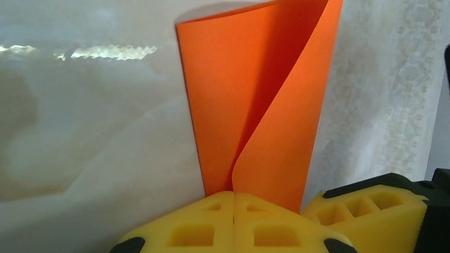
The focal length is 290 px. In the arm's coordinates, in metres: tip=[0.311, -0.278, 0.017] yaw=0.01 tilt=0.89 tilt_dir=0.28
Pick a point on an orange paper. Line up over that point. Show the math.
Orange paper: at (258, 91)
Going straight down, the gripper lands at: (221, 201)
Error right in the image ≈ 0.011 m
Error up in the image ≈ 0.036 m
Image right, in the arm's axes = (cos(yaw), sin(yaw)) = (cos(0.01), sin(0.01)) = (1.000, 0.010)
Image up, in the arm's axes = (-sin(yaw), cos(yaw)) = (-0.010, 1.000)
Move = error right × image right + error up × image up = 0.011 × (1.000, 0.010) + 0.036 × (-0.010, 1.000) = (0.011, 0.036) m
Goal = tip + move = (0.311, -0.278) + (0.011, 0.036) = (0.322, -0.242) m
Length of the move = √(0.011² + 0.036²) = 0.038 m
Lined up already (within 0.02 m)? 0.038 ≥ 0.02, so no
